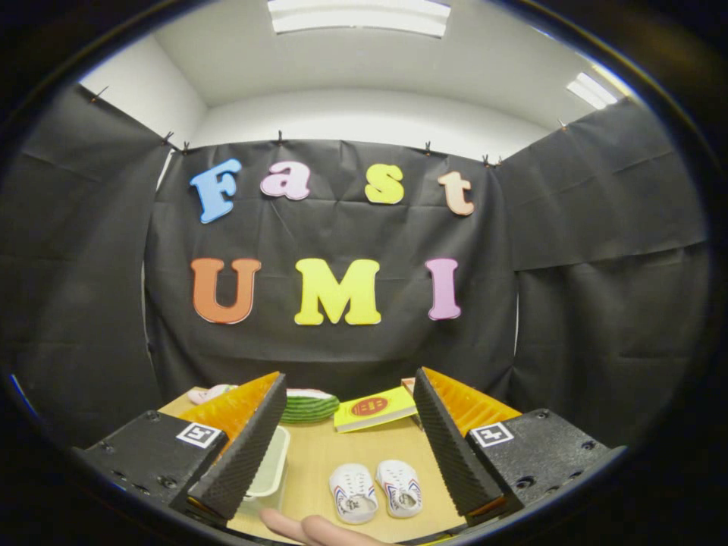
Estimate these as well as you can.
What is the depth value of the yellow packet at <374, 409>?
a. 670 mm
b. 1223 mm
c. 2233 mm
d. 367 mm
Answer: a.
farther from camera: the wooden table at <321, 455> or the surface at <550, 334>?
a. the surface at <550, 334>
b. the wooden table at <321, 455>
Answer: a.
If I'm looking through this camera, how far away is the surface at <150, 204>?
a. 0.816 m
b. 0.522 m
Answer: a.
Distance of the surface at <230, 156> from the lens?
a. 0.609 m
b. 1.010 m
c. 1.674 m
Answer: b.
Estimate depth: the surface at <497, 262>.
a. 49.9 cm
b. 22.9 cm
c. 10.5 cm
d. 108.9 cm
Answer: d.
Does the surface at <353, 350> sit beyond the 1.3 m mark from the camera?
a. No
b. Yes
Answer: a.
